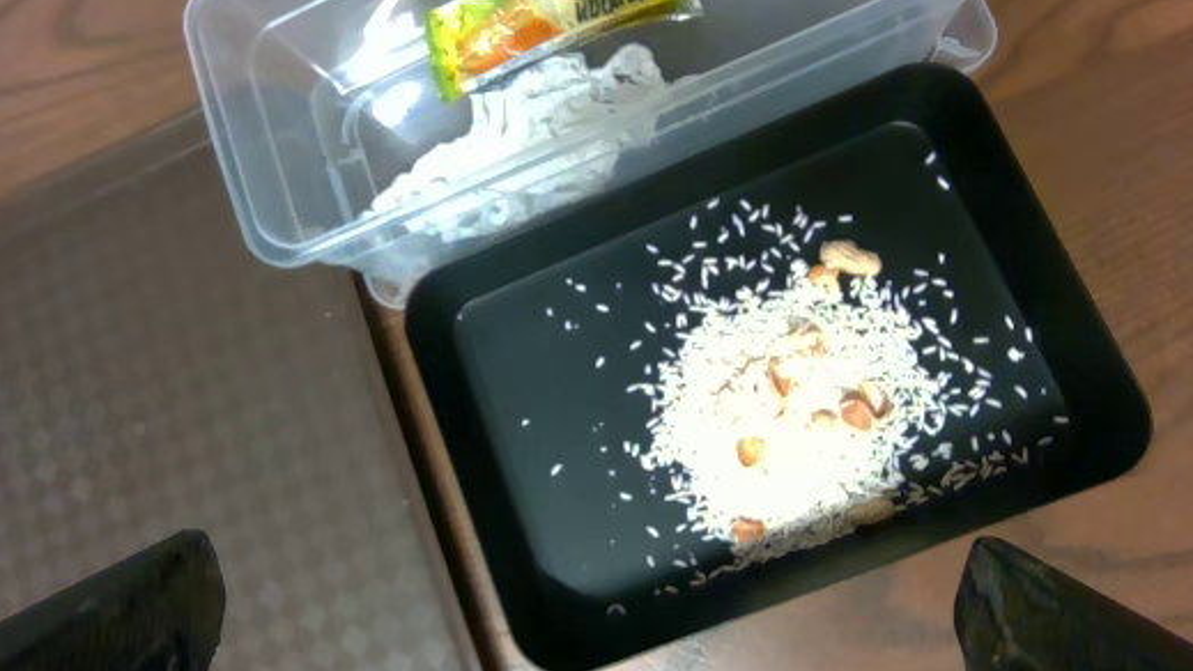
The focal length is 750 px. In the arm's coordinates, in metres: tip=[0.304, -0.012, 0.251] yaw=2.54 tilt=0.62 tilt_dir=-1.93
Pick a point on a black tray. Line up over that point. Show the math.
Black tray: pixel (890, 157)
Spot straight below the gripper: (675, 497)
Error right in the image ≈ 0.105 m
Error up in the image ≈ 0.160 m
Image right, in the arm's axes = (cos(yaw), sin(yaw)) = (cos(2.54), sin(2.54)) = (-0.824, 0.566)
Image up, in the arm's axes = (-sin(yaw), cos(yaw)) = (-0.566, -0.824)
Move = error right × image right + error up × image up = 0.105 × (-0.824, 0.566) + 0.160 × (-0.566, -0.824) = (-0.177, -0.072) m
Goal = tip + move = (0.304, -0.012) + (-0.177, -0.072) = (0.127, -0.084) m
Length of the move = √((-0.177)² + (-0.072)²) = 0.191 m
Already lined up (within 0.02 m)? 0.191 ≥ 0.02, so no
